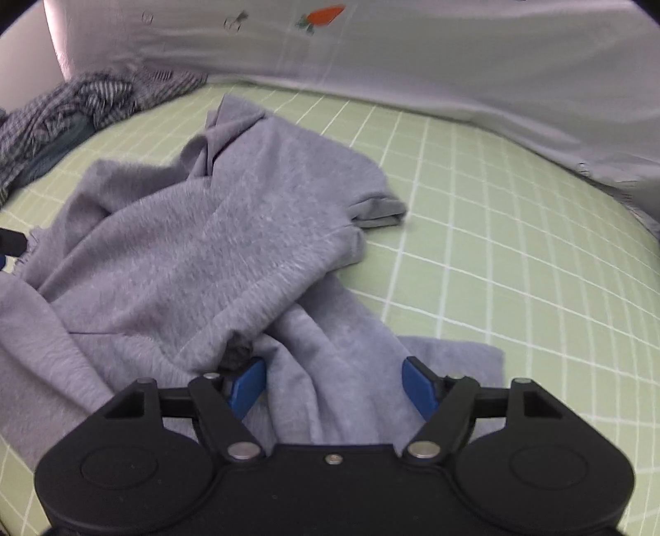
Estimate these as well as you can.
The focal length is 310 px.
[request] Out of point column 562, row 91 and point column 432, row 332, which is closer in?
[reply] point column 432, row 332
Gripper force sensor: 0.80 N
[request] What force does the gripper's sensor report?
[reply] The gripper's sensor reports a force of 0.80 N.
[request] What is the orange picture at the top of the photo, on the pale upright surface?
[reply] A carrot
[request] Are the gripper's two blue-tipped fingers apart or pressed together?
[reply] Apart
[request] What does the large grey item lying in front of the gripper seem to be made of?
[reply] It seems to be made of soft fabric.
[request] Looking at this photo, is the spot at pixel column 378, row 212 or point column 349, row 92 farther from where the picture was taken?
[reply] point column 349, row 92
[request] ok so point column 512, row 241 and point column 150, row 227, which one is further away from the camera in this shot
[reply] point column 512, row 241
